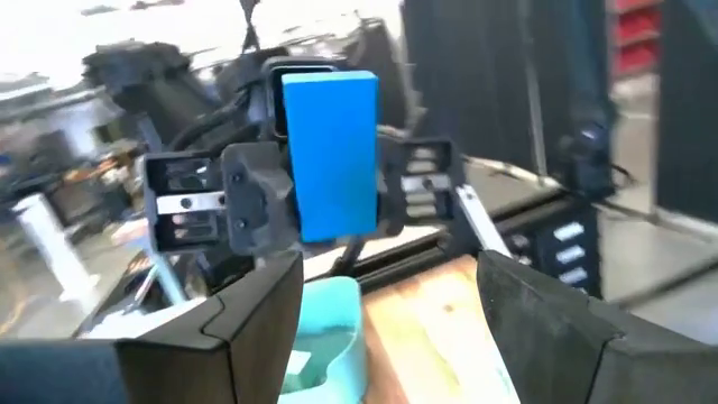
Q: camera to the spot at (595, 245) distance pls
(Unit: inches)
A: 24.1 in
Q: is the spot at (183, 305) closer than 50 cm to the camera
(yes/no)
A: No
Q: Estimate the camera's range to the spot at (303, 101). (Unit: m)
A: 0.121 m
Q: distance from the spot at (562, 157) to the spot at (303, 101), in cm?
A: 63.1 cm
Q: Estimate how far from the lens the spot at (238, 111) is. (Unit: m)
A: 0.277 m
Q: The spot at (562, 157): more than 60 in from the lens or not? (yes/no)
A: No
